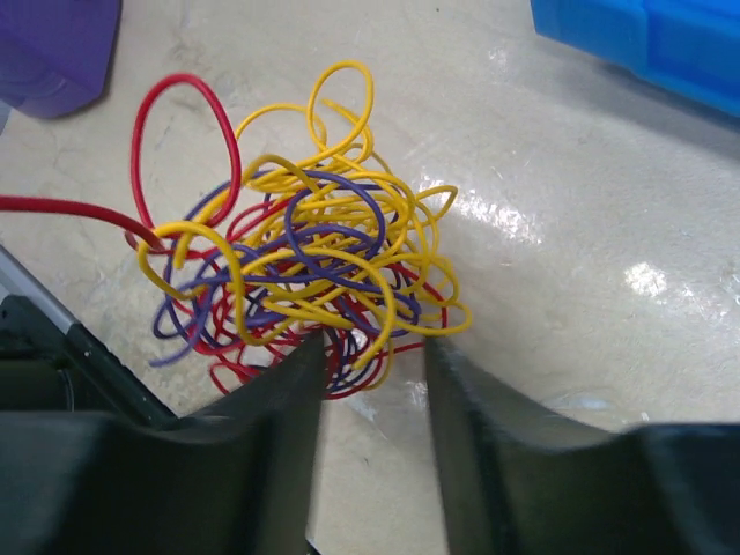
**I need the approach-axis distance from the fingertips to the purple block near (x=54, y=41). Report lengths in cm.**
I'd say 23.0 centimeters.

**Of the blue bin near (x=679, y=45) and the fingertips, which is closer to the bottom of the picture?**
The fingertips are closer to the bottom edge than the blue bin near (x=679, y=45).

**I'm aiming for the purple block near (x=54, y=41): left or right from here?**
Left.

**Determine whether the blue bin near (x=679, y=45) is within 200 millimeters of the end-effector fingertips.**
yep

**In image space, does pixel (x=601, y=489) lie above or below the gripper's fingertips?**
Pixel (x=601, y=489) appears below the gripper's fingertips in the photo.

